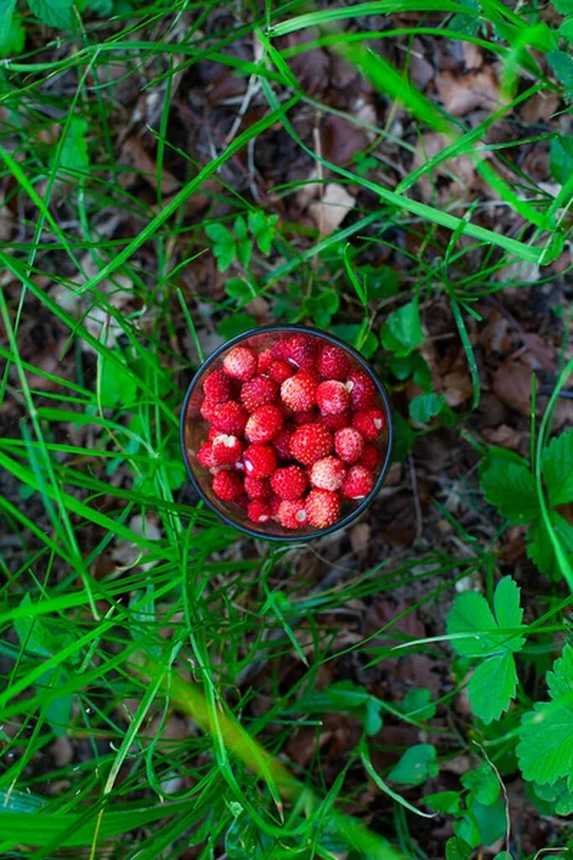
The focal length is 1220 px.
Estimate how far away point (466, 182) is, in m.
0.493
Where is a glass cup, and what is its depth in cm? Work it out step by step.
Position in the image: (201, 435)
Edges: (209, 357), (347, 523)
Size in pixels = sqrt((347 - 209)^2 + (523 - 357)^2) = 216 px
Real size: about 7.5 cm
Distance = focal length * real size / size in pixels = 1220 * 7.5 / 216 = 42.4 cm
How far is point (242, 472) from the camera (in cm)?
42.3
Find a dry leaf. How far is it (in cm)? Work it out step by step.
Position in the image: (467, 91)
Edges: (439, 92), (497, 91)
Size in pixels = sqrt((497 - 439)^2 + (92 - 91)^2) = 58 px
Real size: about 2.4 cm
Distance = focal length * real size / size in pixels = 1220 * 2.4 / 58 = 50.5 cm
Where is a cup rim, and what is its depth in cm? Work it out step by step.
Position in the image: (383, 467)
Edges: (268, 327), (311, 539)
Size in pixels = sqrt((311 - 268)^2 + (539 - 327)^2) = 216 px
Real size: about 7.2 cm
Distance = focal length * real size / size in pixels = 1220 * 7.2 / 216 = 40.7 cm
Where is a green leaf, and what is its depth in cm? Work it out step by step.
Position in the image: (510, 490)
Edges: (492, 460), (533, 519)
Size in pixels = sqrt((533 - 492)^2 + (519 - 460)^2) = 72 px
Real size: about 2.6 cm
Distance = focal length * real size / size in pixels = 1220 * 2.6 / 72 = 44.1 cm
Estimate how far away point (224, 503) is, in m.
0.426
